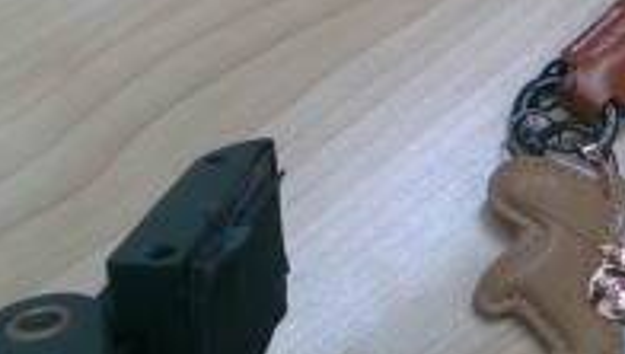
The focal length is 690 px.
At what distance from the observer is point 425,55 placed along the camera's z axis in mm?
192

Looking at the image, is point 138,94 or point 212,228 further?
point 138,94

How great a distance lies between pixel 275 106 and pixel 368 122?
0.081ft

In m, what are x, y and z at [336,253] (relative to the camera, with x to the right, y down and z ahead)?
(0.006, 0.018, 0.168)

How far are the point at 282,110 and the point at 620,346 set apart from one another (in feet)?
0.339

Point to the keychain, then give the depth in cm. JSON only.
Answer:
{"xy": [569, 275], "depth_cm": 15.3}

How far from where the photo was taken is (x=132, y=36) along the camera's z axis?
0.658ft

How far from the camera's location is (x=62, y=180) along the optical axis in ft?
0.596

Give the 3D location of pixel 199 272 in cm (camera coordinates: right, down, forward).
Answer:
(-1.2, 1.0, 7.8)

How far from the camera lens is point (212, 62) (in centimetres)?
19.5

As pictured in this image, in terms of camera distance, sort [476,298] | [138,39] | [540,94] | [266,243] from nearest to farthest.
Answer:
[266,243] < [476,298] < [540,94] < [138,39]

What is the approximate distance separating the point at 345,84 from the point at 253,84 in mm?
24

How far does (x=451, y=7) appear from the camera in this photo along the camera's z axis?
199 mm

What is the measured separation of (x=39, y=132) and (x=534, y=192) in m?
0.124

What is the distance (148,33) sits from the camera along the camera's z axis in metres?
0.201

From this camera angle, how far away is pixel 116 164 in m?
0.183

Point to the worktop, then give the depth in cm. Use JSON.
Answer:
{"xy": [1, 11], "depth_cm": 20.7}

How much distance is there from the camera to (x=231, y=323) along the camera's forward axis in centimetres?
8.6

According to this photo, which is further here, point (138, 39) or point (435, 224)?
point (138, 39)
